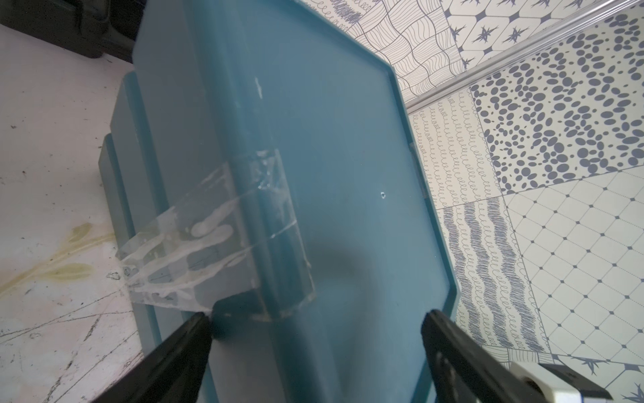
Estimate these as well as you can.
<question>How far into the scene is the spot at x=111, y=341, counting from the camera?</question>
<answer>19.4 cm.</answer>
<question>How far is the spot at x=550, y=276 from where the picture was taken?</question>
<answer>53.1 cm.</answer>
<question>Am I right that the spot at x=436, y=381 is closer to the camera than the spot at x=515, y=351, or not? (Y/N)</question>
<answer>Y.</answer>
<question>Range to the spot at x=558, y=103?</question>
<answer>54.9 cm.</answer>
<question>depth of the spot at x=474, y=305</question>
<answer>62.6 cm.</answer>
<question>Find the depth of the spot at x=470, y=167.</question>
<answer>66.1 cm.</answer>
<question>If you stretched a string from the spot at x=470, y=167 straight to the spot at x=111, y=341, how long would it be?</question>
<answer>80.4 cm.</answer>
<question>Can you measure the spot at x=515, y=351 to the spot at x=436, y=381?</question>
<answer>71.4 cm.</answer>
